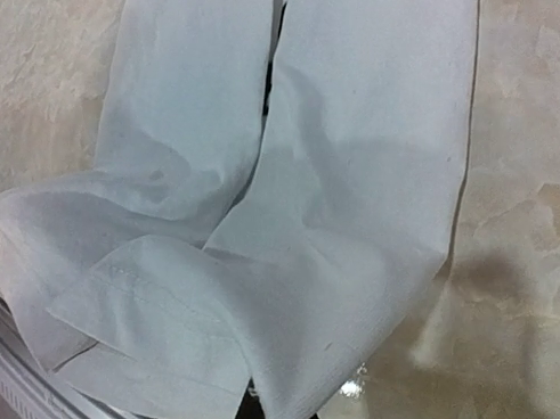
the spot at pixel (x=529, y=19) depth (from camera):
146mm
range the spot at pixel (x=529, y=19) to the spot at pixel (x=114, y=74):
265mm
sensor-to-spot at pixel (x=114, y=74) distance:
253mm
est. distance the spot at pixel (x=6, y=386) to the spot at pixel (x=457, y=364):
456mm
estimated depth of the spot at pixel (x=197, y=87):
218mm
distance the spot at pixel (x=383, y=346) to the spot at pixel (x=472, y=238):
67mm
